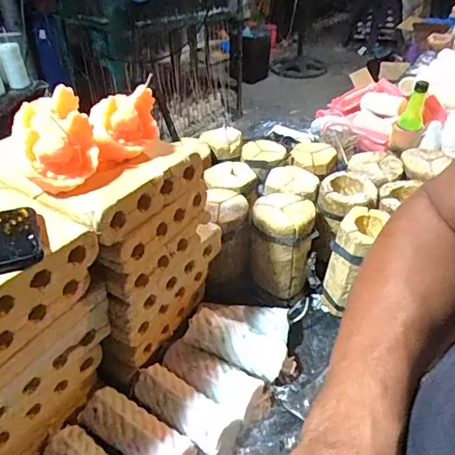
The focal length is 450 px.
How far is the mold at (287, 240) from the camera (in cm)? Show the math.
Edge pixels: (284, 193), (281, 300)
Real size ≈ 16.8 cm
Size in the image = sqrt((284 - 281)^2 + (300 - 193)^2) = 107 px
Distance = focal length * real size / size in the image = 450 * 16.8 / 107 = 70.7 cm
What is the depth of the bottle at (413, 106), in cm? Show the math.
Edge pixels: (417, 81), (411, 131)
Real size ≈ 11.9 cm
Size in the image = sqrt((417 - 411)^2 + (131 - 81)^2) = 50 px
Distance = focal length * real size / size in the image = 450 * 11.9 / 50 = 107.1 cm
